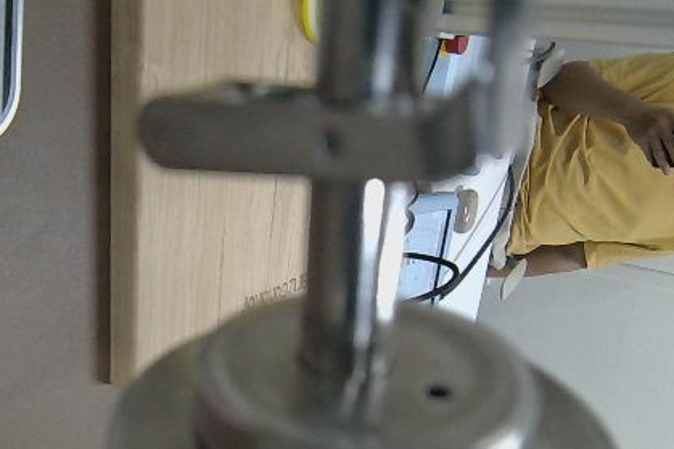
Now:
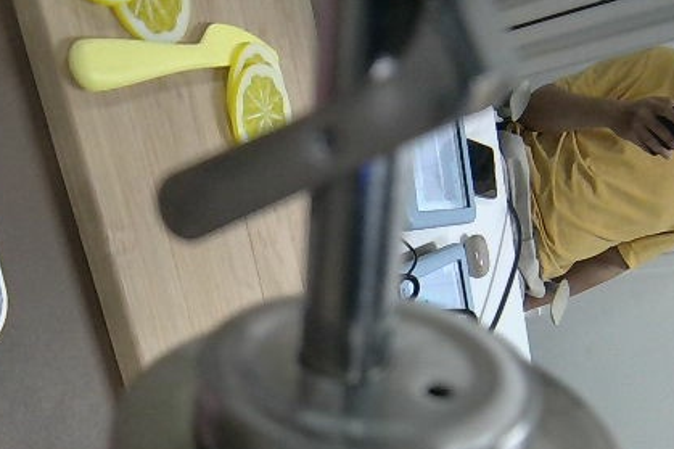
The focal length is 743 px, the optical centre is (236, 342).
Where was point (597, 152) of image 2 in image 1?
[601, 144]
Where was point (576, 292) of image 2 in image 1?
[531, 274]
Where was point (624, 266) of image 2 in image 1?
[583, 264]
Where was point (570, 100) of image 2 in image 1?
[597, 85]
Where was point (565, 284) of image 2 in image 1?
[524, 263]
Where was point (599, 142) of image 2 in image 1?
[607, 135]
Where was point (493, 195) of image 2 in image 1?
[499, 155]
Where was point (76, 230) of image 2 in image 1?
[108, 47]
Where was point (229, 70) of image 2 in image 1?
out of view
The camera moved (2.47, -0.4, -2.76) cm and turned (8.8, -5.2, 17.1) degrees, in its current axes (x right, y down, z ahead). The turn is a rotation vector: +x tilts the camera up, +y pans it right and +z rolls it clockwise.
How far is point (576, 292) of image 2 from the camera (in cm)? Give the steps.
Match in image 1: (531, 274)
Lens distortion: small
With the camera's turn undone = (531, 274) rotated by (-8.8, 5.2, -17.1) degrees = (590, 290)
Parallax in x = 590 - 576 = 14 px
Pixels from centre = 590 - 236 = 354 px
Depth = (focal length * move right - pixels from centre * move ahead) / parallax = (743 * 2.47 - 354 * (-2.76)) / 14 = (1835.21 - (-977.04)) / 14 = 2812.25 / 14 = 200.9 cm
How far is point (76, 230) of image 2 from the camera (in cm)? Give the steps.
Match in image 1: (108, 47)
Lens distortion: small
With the camera's turn undone = (108, 47) rotated by (-8.8, 5.2, -17.1) degrees = (120, 212)
Parallax in x = 120 - 76 = 44 px
Pixels from centre = 120 - 236 = -116 px
Depth = (focal length * move right - pixels from centre * move ahead) / parallax = (743 * 2.47 - (-116) * (-2.76)) / 44 = (1835.21 - 320.16) / 44 = 1515.05 / 44 = 34.4 cm
